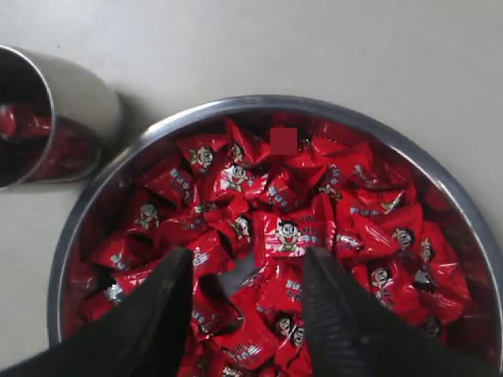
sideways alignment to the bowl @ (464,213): 10.0 cm to the right
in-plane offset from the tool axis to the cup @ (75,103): 7.8 cm to the left; 3.9 cm up
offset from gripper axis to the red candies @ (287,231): 2.0 cm to the right; 2.5 cm down
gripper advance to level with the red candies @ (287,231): 7.1 cm
